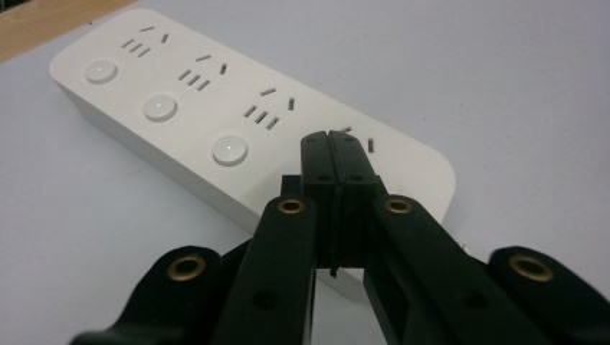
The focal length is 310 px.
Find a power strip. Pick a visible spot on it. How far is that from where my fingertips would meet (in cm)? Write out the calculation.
Where the fingertips would meet: at (318, 159), depth ≈ 10.8 cm
Power strip: at (210, 114), depth ≈ 14.5 cm
Forward = object depth - fingertip depth = 14.5 - 10.8 = 3.7 cm
Right of the fingertips ≈ -4.9 cm
Down from the fingertips ≈ -2.3 cm
Total distance = √(forward² + right² + down²) = √(3.7² + (-4.9)² + (-2.3)²) = 6.6 cm
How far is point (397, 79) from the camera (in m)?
0.199
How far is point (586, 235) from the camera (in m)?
0.148
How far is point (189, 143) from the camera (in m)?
0.138
